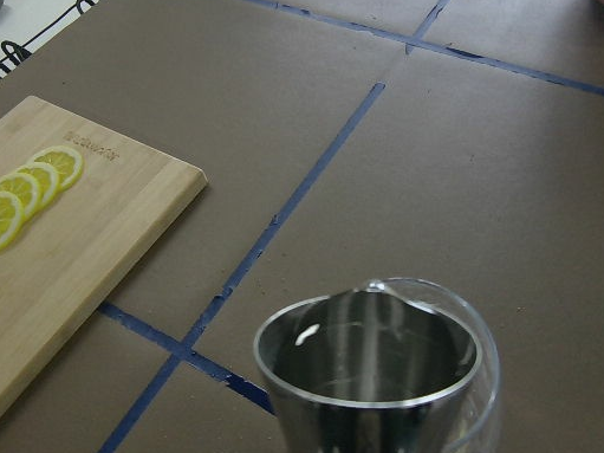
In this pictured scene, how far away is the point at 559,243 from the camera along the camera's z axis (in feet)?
1.37

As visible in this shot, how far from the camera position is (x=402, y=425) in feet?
0.55

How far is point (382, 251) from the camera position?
43.5 centimetres

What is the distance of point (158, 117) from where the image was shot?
0.56 meters

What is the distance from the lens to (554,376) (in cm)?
35.9

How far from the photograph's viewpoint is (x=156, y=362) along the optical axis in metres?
0.41

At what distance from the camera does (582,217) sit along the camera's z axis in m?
0.43

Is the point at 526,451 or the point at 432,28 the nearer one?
the point at 526,451

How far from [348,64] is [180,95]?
0.582 feet

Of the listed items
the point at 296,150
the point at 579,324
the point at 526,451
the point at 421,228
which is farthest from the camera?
the point at 296,150

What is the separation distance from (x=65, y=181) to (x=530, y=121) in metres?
0.42

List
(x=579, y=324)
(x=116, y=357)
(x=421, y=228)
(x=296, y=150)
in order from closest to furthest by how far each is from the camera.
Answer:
(x=579, y=324), (x=116, y=357), (x=421, y=228), (x=296, y=150)

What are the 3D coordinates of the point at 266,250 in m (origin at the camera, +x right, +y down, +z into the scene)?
(-0.029, 0.019, 0.451)

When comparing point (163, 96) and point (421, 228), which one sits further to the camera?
point (163, 96)

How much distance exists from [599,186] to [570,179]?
0.076 feet

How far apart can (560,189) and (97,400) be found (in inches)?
15.47

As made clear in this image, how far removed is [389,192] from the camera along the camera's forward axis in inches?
18.41

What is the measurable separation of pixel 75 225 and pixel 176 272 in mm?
102

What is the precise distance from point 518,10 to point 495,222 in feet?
0.93

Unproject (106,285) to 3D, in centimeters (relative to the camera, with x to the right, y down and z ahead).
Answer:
(-15.4, 4.7, 44.0)

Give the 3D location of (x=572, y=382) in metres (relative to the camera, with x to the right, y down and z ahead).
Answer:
(0.178, 0.103, 0.355)

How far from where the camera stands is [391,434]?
0.553ft

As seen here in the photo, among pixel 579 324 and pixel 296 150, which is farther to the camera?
pixel 296 150
